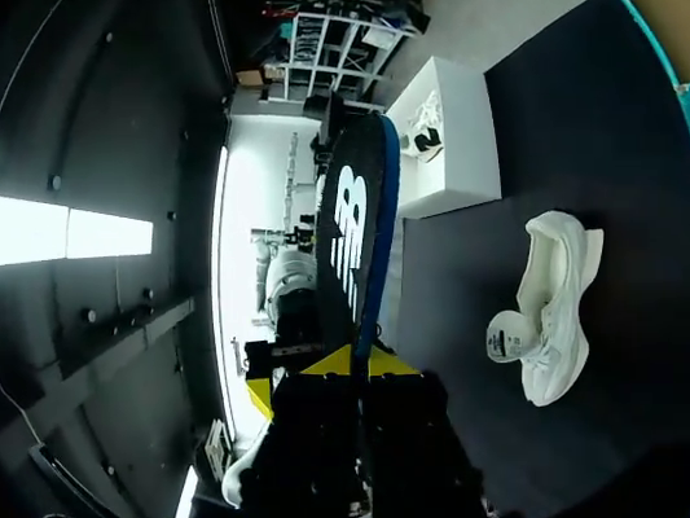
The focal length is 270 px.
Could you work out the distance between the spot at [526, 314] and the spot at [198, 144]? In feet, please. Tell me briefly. Looks like 17.3 feet.
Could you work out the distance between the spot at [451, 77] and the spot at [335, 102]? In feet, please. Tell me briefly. Looks like 10.6 feet.
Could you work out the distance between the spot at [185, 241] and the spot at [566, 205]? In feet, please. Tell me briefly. Looks like 16.6 feet.
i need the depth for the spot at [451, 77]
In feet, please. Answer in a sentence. It's about 1.4 feet away.
